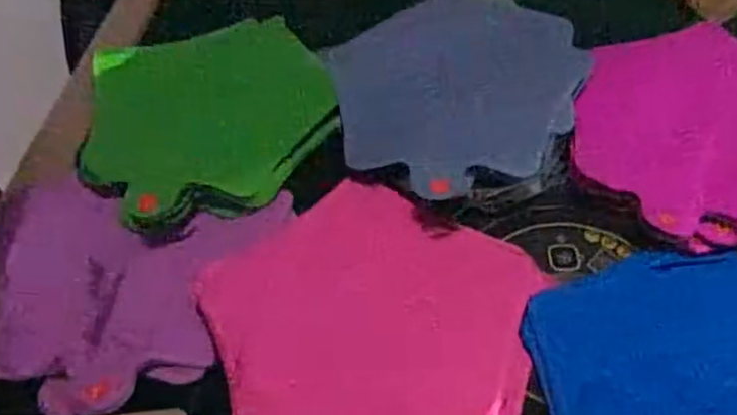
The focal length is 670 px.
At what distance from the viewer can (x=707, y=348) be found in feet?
1.53

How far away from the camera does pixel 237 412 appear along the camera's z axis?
0.45m

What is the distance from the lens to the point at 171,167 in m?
0.58

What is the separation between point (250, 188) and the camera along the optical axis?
22.73 inches

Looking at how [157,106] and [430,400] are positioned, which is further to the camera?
[157,106]

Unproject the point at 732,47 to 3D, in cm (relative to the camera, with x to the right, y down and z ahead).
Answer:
(36.6, -16.0, 65.7)

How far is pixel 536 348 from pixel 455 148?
7.00 inches

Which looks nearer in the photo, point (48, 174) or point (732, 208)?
point (732, 208)

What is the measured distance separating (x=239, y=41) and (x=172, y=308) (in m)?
0.31

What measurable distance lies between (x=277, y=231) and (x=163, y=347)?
126 mm

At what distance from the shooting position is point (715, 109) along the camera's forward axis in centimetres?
60.2

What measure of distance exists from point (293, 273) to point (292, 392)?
100mm

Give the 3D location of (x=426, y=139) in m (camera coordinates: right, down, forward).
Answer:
(0.050, -0.058, 0.571)

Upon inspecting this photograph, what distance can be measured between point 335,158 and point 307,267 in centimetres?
11.1

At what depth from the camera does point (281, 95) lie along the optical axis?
0.64 metres

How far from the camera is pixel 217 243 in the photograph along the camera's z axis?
1.797ft

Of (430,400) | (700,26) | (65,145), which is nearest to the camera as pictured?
(430,400)

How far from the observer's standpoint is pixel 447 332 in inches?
18.66

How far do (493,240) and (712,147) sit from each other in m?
0.22

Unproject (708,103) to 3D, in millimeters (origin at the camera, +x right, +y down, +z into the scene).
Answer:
(314, -96, 607)

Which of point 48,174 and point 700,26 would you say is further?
point 700,26

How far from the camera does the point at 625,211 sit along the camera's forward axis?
0.54 metres

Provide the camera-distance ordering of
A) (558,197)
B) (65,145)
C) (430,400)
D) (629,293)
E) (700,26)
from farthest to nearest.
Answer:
(700,26) → (65,145) → (558,197) → (629,293) → (430,400)
